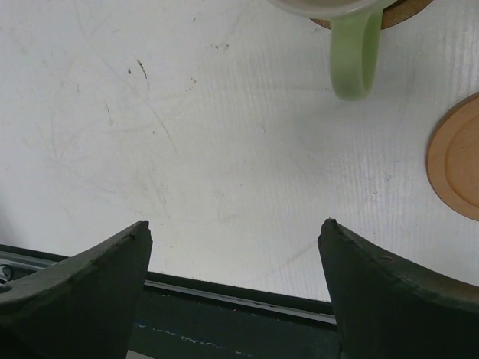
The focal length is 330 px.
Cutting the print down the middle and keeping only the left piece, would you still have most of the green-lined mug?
no

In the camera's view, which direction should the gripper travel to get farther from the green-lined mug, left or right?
left

